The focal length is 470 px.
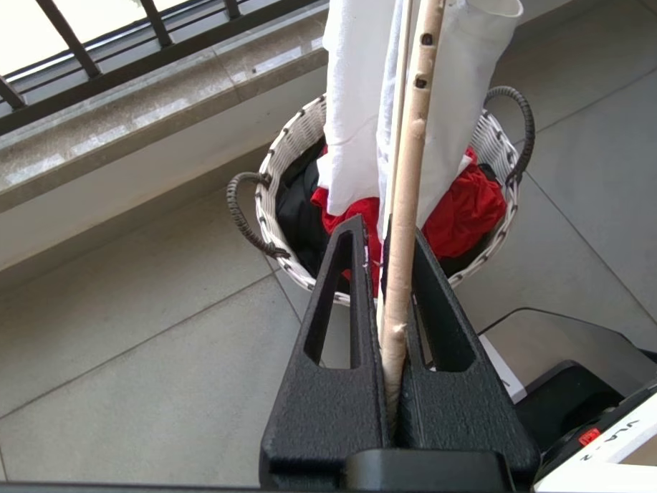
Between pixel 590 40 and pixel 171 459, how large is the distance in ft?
4.81

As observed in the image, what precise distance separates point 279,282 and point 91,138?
0.46m

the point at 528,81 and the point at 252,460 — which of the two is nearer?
the point at 252,460

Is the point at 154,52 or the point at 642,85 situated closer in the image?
the point at 154,52

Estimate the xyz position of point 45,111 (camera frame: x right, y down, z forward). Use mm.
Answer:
(-490, -234, 808)

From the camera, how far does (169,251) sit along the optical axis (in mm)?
1062

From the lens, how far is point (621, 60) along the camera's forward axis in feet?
4.07

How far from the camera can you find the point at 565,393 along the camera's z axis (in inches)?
25.85

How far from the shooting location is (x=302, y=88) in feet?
3.17

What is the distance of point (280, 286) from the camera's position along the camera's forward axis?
3.319ft

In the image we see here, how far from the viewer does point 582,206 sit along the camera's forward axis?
1062 mm

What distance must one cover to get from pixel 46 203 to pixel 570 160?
1144 millimetres

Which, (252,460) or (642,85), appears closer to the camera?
(252,460)

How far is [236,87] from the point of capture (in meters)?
0.87

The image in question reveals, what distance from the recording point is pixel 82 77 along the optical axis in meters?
0.82

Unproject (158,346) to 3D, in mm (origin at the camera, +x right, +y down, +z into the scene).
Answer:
(-354, 208, 971)

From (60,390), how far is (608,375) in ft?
3.27
